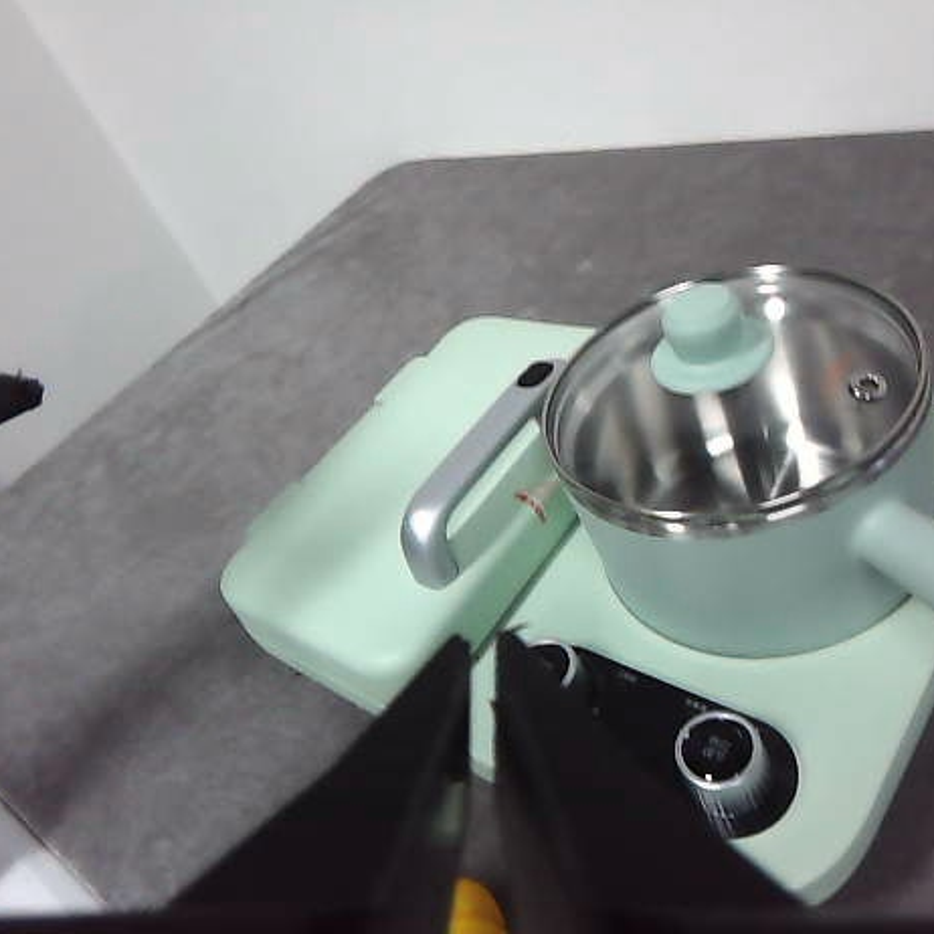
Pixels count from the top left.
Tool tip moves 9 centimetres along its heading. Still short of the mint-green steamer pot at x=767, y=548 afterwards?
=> yep
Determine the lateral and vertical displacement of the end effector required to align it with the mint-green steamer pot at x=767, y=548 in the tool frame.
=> Move 10.7 centimetres to the right and 8.7 centimetres down.
